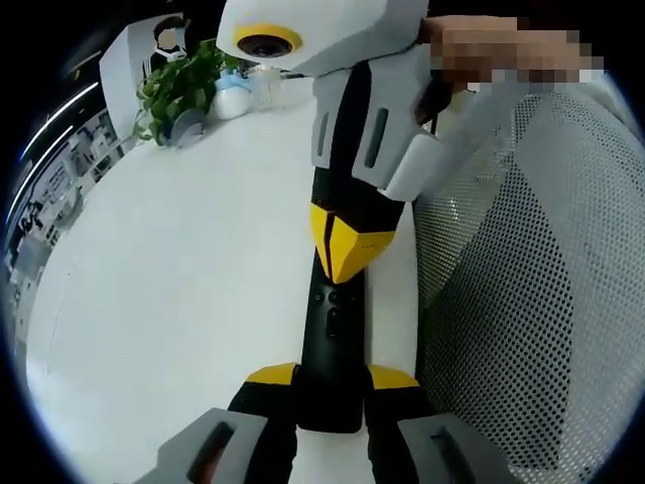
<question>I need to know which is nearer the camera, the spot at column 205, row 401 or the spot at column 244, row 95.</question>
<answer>The spot at column 205, row 401, it seems.</answer>
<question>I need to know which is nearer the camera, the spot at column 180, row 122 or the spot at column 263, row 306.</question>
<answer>The spot at column 263, row 306, it seems.</answer>
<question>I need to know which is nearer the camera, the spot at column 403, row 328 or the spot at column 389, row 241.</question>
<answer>The spot at column 389, row 241, it seems.</answer>
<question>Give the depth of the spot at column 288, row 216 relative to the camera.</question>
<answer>It's about 0.203 metres away.</answer>
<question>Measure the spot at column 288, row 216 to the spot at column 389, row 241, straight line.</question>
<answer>It comes to 0.122 metres.</answer>
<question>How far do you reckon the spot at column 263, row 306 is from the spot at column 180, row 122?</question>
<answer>That's roughly 0.485 metres.</answer>
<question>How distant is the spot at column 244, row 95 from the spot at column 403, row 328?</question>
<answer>About 0.632 metres.</answer>
